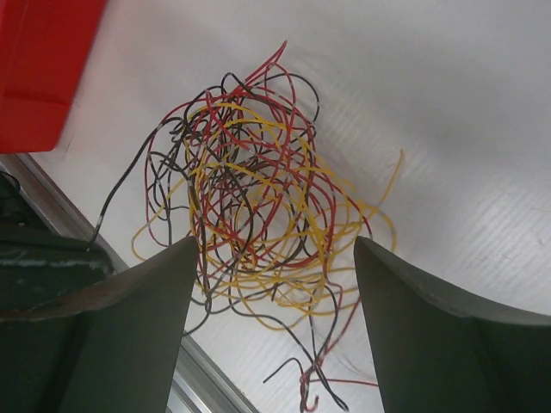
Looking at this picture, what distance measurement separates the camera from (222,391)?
0.275 metres

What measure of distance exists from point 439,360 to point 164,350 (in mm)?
83

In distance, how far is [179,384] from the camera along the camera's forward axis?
0.960 ft

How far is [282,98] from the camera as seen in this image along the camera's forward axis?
0.720 feet

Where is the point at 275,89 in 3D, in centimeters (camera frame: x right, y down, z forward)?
(-0.1, -7.6, 22.1)

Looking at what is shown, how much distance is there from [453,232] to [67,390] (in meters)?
0.188

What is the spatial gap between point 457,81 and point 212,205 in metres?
0.170

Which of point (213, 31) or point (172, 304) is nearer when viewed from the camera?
point (172, 304)

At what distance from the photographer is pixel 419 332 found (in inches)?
3.25

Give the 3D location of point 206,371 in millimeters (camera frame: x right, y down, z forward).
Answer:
(-60, 139, 279)

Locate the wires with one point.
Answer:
(259, 207)

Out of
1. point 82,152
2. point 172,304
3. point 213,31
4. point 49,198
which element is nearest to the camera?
point 172,304

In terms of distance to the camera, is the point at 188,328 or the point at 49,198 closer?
the point at 188,328

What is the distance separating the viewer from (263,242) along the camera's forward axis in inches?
8.92

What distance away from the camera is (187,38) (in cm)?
24.4

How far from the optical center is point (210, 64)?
23.8 centimetres

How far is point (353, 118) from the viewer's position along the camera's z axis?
0.203 m
